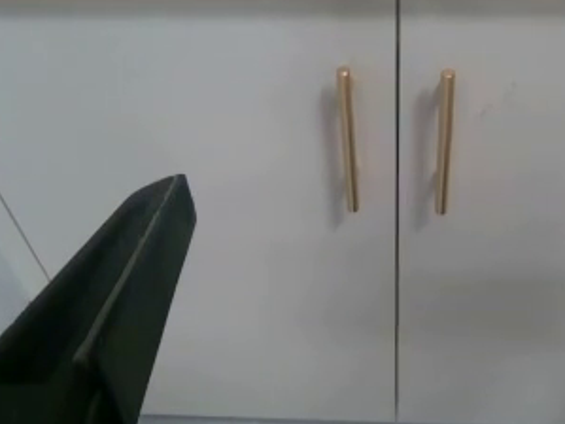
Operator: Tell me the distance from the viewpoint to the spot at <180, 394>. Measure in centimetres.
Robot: Looks like 83.4 cm.
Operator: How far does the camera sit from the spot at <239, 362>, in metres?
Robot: 0.766 m from the camera.
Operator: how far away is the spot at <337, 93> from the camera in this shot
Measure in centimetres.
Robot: Roughly 47.4 cm from the viewpoint.
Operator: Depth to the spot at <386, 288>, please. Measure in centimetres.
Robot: Roughly 63.7 cm.
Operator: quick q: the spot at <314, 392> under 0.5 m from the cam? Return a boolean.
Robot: False
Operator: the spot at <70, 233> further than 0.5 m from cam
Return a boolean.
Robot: True
